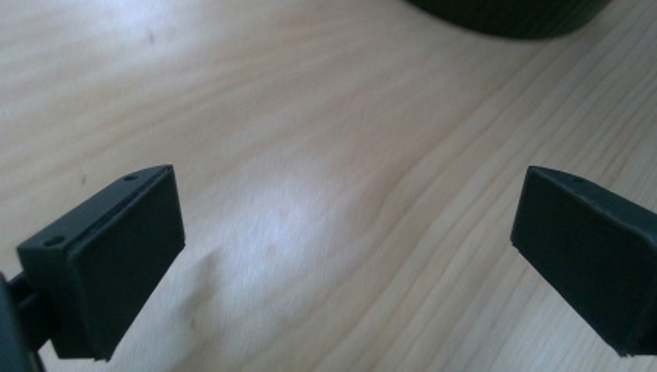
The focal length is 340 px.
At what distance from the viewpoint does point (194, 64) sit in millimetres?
164

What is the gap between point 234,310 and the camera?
11.8 cm

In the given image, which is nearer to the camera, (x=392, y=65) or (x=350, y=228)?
(x=350, y=228)

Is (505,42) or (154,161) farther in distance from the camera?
(505,42)

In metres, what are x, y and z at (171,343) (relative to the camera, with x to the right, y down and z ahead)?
(-0.052, 0.052, 0.111)

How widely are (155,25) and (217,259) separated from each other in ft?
0.421

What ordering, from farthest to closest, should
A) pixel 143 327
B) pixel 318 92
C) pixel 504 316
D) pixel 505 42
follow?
pixel 505 42, pixel 318 92, pixel 504 316, pixel 143 327

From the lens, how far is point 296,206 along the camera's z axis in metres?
0.140

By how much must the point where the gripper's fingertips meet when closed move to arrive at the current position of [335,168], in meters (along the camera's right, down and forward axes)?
(-0.002, -0.003, 0.043)

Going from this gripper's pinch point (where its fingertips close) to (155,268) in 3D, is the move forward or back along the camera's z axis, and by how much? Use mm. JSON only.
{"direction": "back", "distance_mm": 29}

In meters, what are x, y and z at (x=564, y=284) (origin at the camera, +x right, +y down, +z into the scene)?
(0.054, 0.022, 0.076)

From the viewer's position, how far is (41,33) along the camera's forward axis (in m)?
0.158

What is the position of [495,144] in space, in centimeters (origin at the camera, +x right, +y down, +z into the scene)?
(8.5, -2.1, 17.2)

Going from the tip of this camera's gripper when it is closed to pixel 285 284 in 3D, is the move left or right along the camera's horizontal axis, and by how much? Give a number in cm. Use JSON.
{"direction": "left", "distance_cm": 2.0}

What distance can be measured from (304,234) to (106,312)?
7.9 cm

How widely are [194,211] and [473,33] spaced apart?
194 mm

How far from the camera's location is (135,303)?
0.072 metres

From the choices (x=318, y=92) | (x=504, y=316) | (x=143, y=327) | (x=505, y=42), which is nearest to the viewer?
(x=143, y=327)

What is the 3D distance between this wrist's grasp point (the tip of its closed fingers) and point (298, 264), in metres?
0.044

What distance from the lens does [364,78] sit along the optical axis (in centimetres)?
17.8

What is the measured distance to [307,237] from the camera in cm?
13.4

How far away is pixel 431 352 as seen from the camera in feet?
0.402

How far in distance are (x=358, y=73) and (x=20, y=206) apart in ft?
0.511

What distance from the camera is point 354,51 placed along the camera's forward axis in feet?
0.609

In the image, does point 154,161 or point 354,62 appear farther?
point 354,62

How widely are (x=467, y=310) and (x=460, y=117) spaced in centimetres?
9.7
